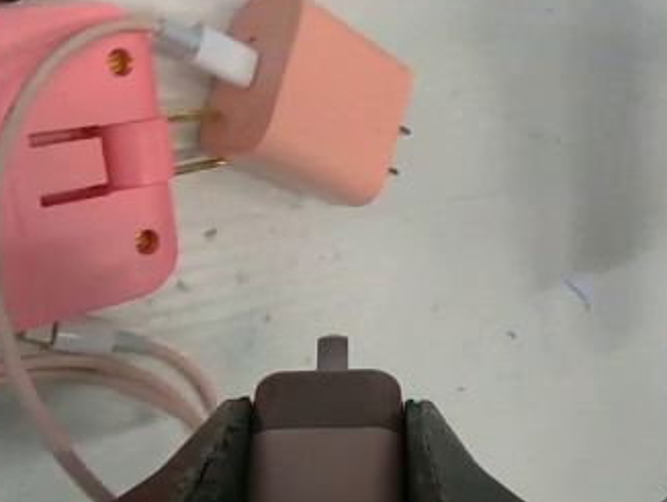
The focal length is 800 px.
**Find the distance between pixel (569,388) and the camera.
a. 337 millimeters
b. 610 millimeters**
a. 337 millimeters

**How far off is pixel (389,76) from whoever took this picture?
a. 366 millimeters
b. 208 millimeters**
b. 208 millimeters

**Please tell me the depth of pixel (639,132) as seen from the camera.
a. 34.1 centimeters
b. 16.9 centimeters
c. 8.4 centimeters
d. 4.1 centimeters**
a. 34.1 centimeters

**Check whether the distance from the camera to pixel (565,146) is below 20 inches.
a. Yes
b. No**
a. Yes

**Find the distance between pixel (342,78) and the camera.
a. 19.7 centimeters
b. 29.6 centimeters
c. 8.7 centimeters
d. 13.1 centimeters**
a. 19.7 centimeters

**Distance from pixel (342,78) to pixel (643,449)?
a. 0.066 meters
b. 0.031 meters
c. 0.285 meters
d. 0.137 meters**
c. 0.285 meters

